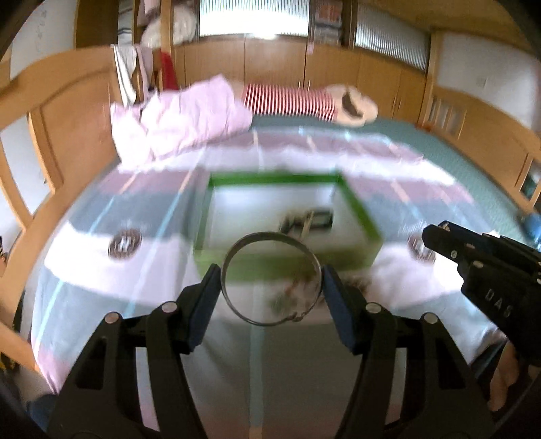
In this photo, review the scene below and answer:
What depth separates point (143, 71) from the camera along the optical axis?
62.5cm

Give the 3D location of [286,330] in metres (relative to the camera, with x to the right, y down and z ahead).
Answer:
(0.020, 0.153, 0.243)

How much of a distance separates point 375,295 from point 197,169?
0.526m

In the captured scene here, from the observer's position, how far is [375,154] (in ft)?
2.278

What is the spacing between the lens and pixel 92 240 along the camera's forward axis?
1.075 feet

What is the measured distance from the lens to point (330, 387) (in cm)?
18.0

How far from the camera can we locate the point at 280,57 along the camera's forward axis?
1.014 metres

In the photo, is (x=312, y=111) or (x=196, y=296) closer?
(x=196, y=296)

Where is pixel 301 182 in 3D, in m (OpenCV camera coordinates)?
(0.063, -0.067, 0.426)

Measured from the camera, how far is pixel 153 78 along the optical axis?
0.744 meters

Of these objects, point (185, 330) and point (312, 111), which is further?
point (312, 111)

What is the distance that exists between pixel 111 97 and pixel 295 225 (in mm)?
771

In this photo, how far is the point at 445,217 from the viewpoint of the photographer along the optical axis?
427 mm

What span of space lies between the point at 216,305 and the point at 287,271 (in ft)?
0.368

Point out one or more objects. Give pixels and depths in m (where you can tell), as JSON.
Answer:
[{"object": "thin metal bangle", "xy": [270, 278]}, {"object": "bed", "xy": [101, 270], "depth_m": 0.280}]

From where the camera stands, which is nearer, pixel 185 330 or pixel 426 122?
pixel 185 330

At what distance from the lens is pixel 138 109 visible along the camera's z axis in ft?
1.952

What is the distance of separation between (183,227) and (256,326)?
0.230 m
